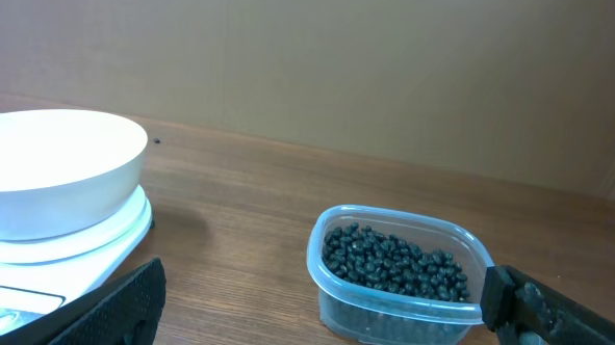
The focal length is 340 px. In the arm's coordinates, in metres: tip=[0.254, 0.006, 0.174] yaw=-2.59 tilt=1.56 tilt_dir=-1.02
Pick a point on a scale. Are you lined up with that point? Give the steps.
Scale: pixel (54, 267)
Going straight down, the gripper lands: below the image
Offset right in the image ≈ -0.207 m
Offset up in the image ≈ 0.140 m
Image right, in the arm's axes = (cos(yaw), sin(yaw)) = (cos(-2.59), sin(-2.59)) = (-0.852, -0.524)
Image up, in the arm's axes = (-sin(yaw), cos(yaw)) = (0.524, -0.852)
Move = offset right × image right + offset up × image up = -0.207 × (-0.852, -0.524) + 0.140 × (0.524, -0.852) = (0.250, -0.011) m
Goal = tip + move = (0.254, 0.006) + (0.250, -0.011) = (0.504, -0.005) m
Length of the move = √(0.250² + (-0.011)²) = 0.250 m
Lined up (within 0.02 m)? 0.250 ≥ 0.02, so no
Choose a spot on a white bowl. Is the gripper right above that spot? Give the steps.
White bowl: pixel (70, 149)
Going straight down, the gripper lands: below the image
Offset right in the image ≈ -0.277 m
Offset up in the image ≈ 0.270 m
Image right, in the arm's axes = (cos(yaw), sin(yaw)) = (cos(-2.59), sin(-2.59)) = (-0.852, -0.524)
Image up, in the arm's axes = (-sin(yaw), cos(yaw)) = (0.524, -0.852)
Move = offset right × image right + offset up × image up = -0.277 × (-0.852, -0.524) + 0.270 × (0.524, -0.852) = (0.377, -0.085) m
Goal = tip + move = (0.254, 0.006) + (0.377, -0.085) = (0.631, -0.079) m
Length of the move = √(0.377² + (-0.085)²) = 0.386 m
Lined up (within 0.02 m)? 0.386 ≥ 0.02, so no
